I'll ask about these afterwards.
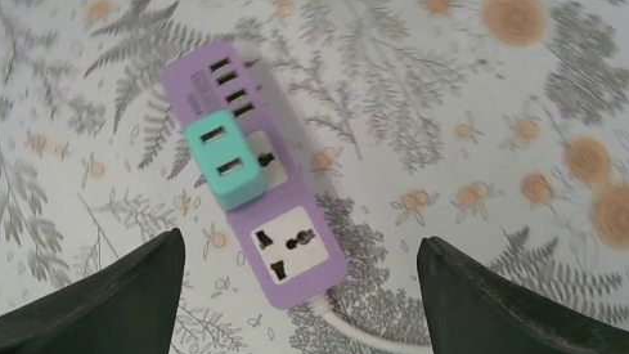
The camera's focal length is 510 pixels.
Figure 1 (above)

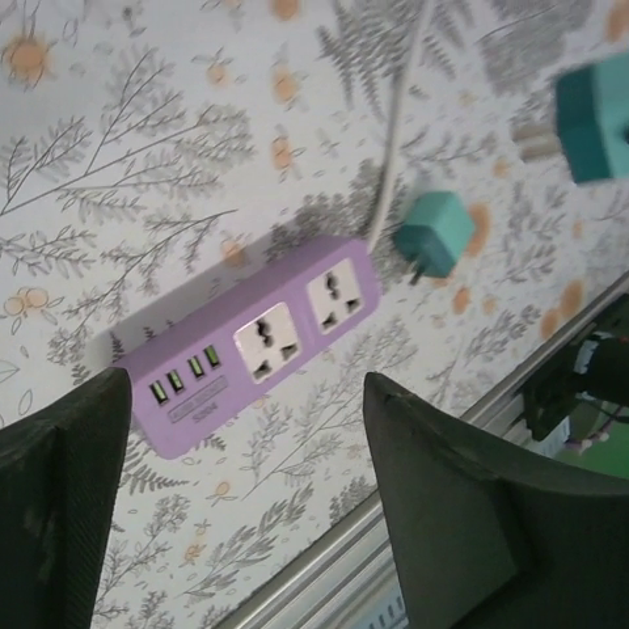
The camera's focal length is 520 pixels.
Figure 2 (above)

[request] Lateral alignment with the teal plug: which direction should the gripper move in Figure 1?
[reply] Left
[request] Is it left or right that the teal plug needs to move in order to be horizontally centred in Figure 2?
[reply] Left
